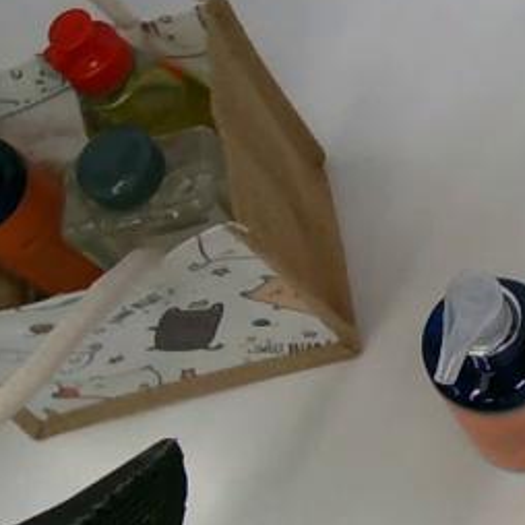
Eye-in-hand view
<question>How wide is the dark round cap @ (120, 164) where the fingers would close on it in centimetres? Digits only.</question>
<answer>3.5</answer>
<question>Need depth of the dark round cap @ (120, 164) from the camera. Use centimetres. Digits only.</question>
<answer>33.2</answer>
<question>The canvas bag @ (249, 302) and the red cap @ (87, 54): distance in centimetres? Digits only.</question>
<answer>14.1</answer>
